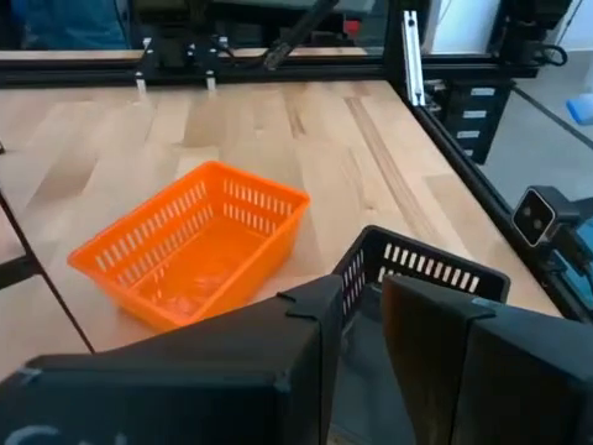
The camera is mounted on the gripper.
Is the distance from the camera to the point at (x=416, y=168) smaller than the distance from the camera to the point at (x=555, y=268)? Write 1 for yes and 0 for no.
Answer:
0
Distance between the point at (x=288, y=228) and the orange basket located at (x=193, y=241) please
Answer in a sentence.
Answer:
The distance from the point at (x=288, y=228) to the orange basket located at (x=193, y=241) is 109 millimetres.
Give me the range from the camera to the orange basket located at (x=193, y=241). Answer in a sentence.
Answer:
Measured from the camera, the orange basket located at (x=193, y=241) is 390 millimetres away.
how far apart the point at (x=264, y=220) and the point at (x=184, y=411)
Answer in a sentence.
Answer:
The point at (x=184, y=411) lies at a distance from the point at (x=264, y=220) of about 350 millimetres.
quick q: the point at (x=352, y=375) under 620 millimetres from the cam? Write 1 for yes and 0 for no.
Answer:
1
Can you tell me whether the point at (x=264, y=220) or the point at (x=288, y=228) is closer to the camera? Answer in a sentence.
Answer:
Looking at the point at (x=264, y=220) and the point at (x=288, y=228), the camera sits closer to the point at (x=288, y=228).
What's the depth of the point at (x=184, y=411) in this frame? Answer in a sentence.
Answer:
The range from the camera to the point at (x=184, y=411) is 37 millimetres.
